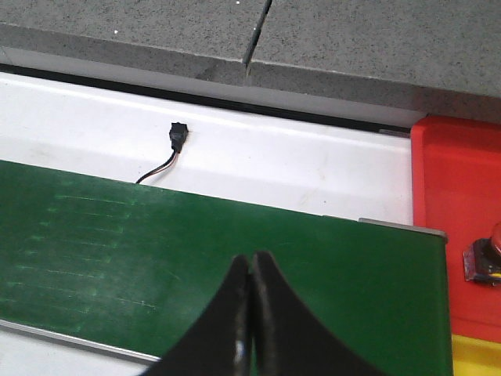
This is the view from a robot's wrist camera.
From the fingertips, the distance to the red plastic tray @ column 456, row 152 comes to 17.7 in.
